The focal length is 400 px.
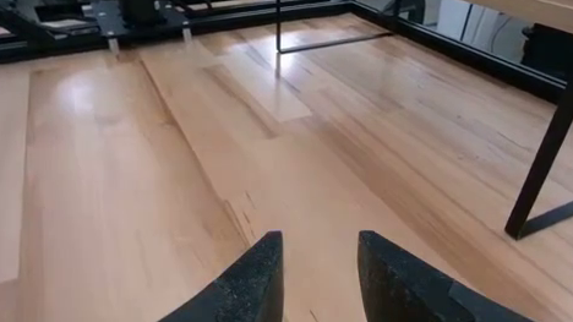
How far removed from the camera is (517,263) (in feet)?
0.839

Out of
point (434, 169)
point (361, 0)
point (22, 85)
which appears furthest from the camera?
point (361, 0)

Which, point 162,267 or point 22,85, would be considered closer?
point 162,267

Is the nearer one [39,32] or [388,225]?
[388,225]

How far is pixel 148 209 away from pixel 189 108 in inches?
6.61

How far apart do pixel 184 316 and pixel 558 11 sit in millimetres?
248

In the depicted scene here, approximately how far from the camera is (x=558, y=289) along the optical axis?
23.9cm

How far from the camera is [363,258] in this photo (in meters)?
0.099

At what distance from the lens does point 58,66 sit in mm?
536

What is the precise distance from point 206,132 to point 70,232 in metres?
0.157

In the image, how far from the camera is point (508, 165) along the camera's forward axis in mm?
349

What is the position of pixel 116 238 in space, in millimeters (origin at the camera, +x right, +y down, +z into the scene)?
(-118, 54, 275)

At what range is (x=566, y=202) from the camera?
30.8cm

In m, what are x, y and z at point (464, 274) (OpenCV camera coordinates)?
(0.114, 0.073, 0.249)

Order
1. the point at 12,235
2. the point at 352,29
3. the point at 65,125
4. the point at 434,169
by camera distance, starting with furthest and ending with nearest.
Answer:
1. the point at 352,29
2. the point at 65,125
3. the point at 434,169
4. the point at 12,235

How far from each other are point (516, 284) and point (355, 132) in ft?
0.655

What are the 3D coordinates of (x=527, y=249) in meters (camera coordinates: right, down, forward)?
(0.164, 0.060, 0.267)

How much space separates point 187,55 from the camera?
1.873ft

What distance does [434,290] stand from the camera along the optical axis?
70 millimetres

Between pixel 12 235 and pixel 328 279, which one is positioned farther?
pixel 12 235

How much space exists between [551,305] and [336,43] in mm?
475

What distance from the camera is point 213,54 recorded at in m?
0.576

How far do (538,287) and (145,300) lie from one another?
0.789 ft
